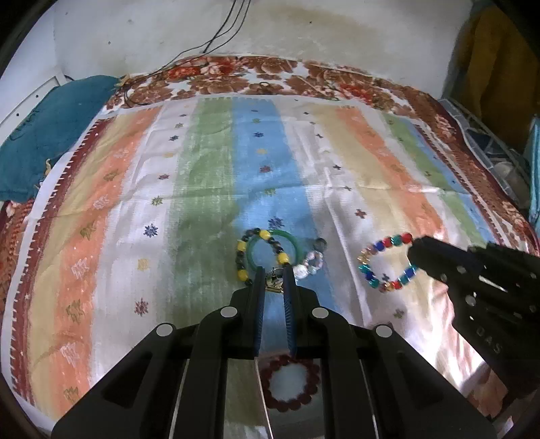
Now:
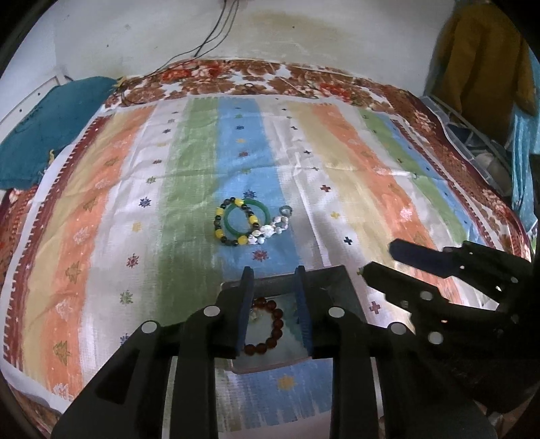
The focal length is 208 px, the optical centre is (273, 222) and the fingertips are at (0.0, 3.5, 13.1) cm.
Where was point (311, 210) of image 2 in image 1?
[346, 242]
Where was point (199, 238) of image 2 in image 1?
[218, 279]
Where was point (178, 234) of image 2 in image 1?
[193, 274]
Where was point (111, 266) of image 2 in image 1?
[118, 311]
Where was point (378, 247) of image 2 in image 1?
[414, 283]
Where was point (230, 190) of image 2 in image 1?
[252, 217]
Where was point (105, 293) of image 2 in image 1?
[114, 343]
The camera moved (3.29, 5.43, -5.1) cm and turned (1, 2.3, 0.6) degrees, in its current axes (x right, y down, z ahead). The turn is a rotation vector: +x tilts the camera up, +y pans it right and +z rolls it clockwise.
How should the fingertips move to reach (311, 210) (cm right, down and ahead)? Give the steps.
In image 1: (346, 242)
Lens distortion: small
With the camera's turn undone = (346, 242) rotated by (-1, -2.3, -0.6) degrees = (337, 245)
Shift in y = 245 − 210 = 35 px
Pixels from centre = 245 − 222 = 23 px
Depth = (focal length × move down − pixels from centre × move ahead) / shift = (208 × 5.43 − 23 × (-5.1)) / 35 = (1129.44 − (-117.3)) / 35 = 1246.74 / 35 = 35.6 cm
Right of the camera = (x − centre x) × depth / focal length = (311 − 273) × 35.6 / 208 = 6.5 cm
Down from the camera = (y − centre y) × depth / focal length = (210 − 222) × 35.6 / 208 = -2.1 cm
From the fingertips = (right, down, depth) − fingertips = (6.5, -2.1, 35.6) − (0.0, 3.5, 13.1) = (6.5, -5.6, 22.5) cm
If I closed now, would that point be between the fingertips? no
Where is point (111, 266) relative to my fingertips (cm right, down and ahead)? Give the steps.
In image 1: (118, 311)
Lens distortion: too large to triangulate
Estimated depth ≈ 23.1 cm
Right of the camera ≈ -23.7 cm
Down from the camera ≈ 6.4 cm
From the fingertips = (right, down, depth) − fingertips = (-23.7, 6.4, 23.1) − (0.0, 3.5, 13.1) = (-23.7, 2.9, 10.0) cm
If I closed now, would that point be between the fingertips? no
